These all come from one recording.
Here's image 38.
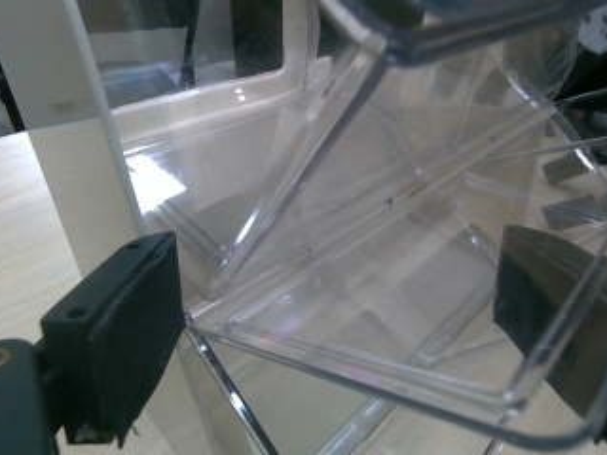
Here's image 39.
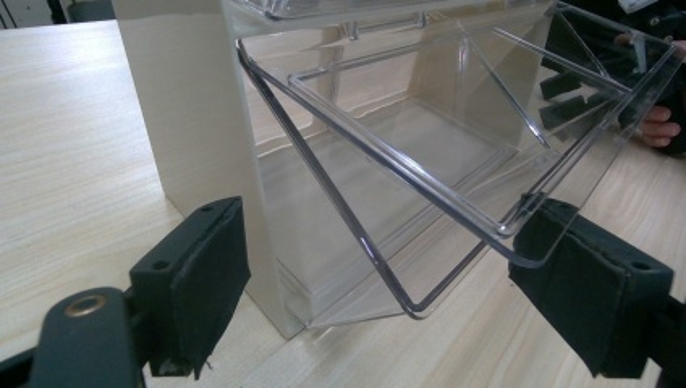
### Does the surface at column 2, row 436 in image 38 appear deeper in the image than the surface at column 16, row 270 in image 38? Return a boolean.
false

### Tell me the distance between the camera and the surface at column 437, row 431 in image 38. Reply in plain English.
Depth: 215 millimeters.

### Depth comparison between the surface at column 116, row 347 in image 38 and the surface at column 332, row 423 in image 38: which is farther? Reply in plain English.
Farther: the surface at column 332, row 423 in image 38

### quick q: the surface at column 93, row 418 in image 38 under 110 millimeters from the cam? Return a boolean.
true

